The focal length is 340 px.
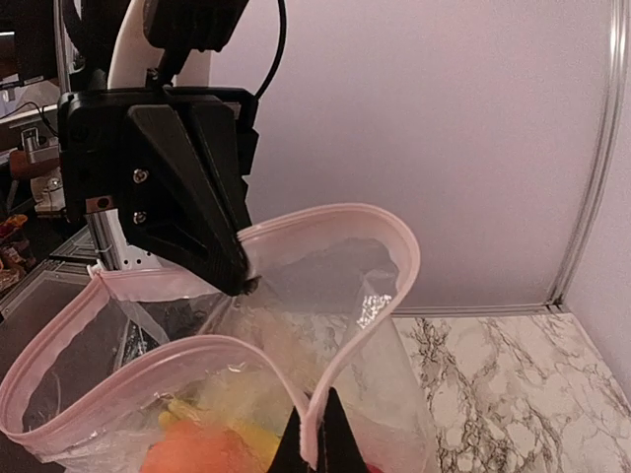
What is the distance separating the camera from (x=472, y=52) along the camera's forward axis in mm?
451

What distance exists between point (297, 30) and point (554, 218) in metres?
0.597

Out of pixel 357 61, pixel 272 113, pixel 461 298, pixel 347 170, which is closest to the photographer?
pixel 357 61

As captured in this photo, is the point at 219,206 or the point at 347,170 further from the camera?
the point at 347,170

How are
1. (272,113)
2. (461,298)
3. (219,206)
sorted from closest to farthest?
(219,206) → (272,113) → (461,298)

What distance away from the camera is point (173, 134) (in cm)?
11.8

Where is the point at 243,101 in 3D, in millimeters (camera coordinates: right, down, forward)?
(-34, -70, 169)

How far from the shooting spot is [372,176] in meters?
0.562

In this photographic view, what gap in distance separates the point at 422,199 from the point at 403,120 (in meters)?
0.143

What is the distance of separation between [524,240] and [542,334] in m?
0.191

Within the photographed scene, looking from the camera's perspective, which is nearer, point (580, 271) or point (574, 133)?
point (574, 133)

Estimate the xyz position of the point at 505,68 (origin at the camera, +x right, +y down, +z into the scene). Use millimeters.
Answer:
(330, -275, 455)

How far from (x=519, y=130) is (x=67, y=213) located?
0.632 metres

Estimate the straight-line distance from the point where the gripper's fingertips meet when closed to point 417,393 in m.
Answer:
0.406

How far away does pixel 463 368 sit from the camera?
1.561ft

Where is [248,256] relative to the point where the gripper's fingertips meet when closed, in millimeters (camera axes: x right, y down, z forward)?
(-21, -44, 19)

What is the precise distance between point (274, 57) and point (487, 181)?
417 millimetres

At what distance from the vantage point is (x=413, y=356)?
1.665ft

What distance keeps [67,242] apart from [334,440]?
1060 millimetres

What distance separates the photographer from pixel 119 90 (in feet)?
0.417

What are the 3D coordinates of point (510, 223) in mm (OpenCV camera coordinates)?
(391, -20, 577)

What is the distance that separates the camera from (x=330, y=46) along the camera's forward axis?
18.59 inches

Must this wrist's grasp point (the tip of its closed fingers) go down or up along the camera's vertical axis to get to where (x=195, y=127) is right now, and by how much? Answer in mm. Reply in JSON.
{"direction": "up", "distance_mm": 94}

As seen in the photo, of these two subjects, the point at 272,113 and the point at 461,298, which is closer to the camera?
the point at 272,113

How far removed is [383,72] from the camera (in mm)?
484

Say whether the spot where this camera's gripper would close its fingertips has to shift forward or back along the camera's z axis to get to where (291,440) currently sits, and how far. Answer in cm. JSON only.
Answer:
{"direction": "back", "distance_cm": 2.7}

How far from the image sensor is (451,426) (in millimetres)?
384
